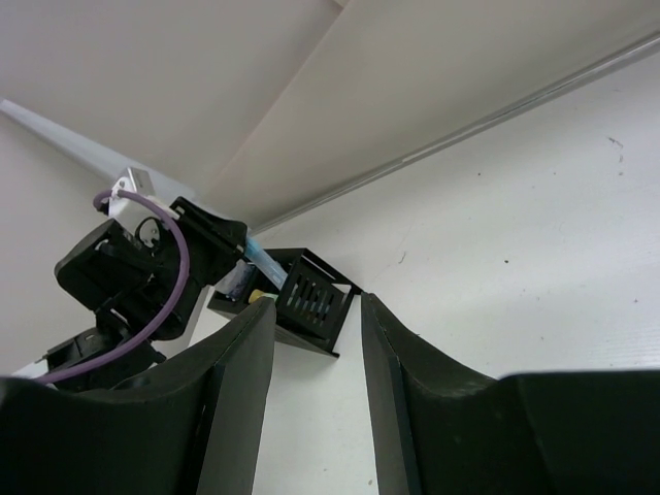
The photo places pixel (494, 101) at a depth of 63.9 cm.
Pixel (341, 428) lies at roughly 51.1 cm from the camera.
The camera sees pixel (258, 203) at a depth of 98.3 cm.
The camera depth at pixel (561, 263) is 43.4 cm.
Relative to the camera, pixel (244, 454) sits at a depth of 9.6 cm.
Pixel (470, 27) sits 54.4 cm from the camera.
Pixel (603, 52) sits 55.1 cm from the camera.
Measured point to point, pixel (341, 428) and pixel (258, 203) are 61.0 cm apart.
